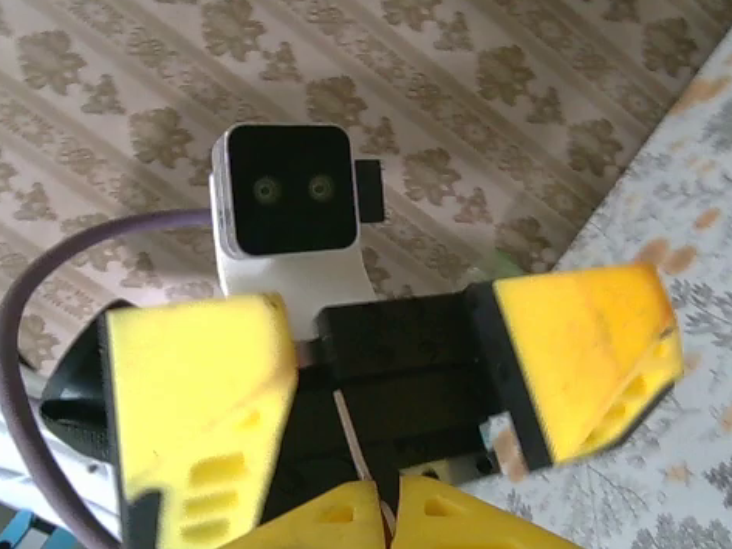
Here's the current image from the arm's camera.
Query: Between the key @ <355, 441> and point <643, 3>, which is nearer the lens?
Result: The key @ <355, 441>.
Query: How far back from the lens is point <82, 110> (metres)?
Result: It's about 0.676 metres away.
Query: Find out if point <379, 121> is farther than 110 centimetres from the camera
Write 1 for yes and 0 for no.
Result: 0
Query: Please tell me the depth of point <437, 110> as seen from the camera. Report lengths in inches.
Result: The depth is 27.1 inches.
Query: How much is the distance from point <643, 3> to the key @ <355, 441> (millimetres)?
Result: Straight line: 703 millimetres.
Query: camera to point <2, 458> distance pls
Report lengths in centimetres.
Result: Depth: 33.0 centimetres.
